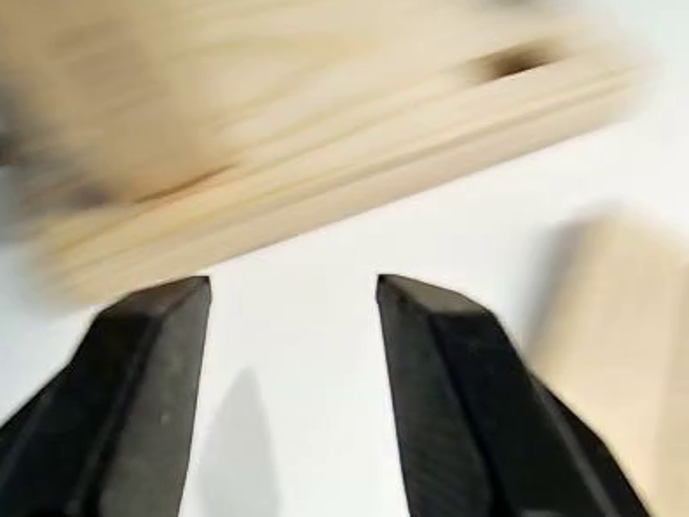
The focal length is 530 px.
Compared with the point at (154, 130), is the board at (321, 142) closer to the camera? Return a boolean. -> False
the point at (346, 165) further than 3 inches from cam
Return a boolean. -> True
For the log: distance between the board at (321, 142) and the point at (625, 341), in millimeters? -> The 3D distance between the board at (321, 142) and the point at (625, 341) comes to 114 millimeters.
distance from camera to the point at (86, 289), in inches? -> From the lens, the point at (86, 289) is about 6.6 inches away.
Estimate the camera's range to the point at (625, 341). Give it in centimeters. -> The point at (625, 341) lies at roughly 16.5 centimeters from the camera.
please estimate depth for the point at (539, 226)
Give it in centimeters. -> From where the picture was taken, the point at (539, 226) is about 19.5 centimeters away.
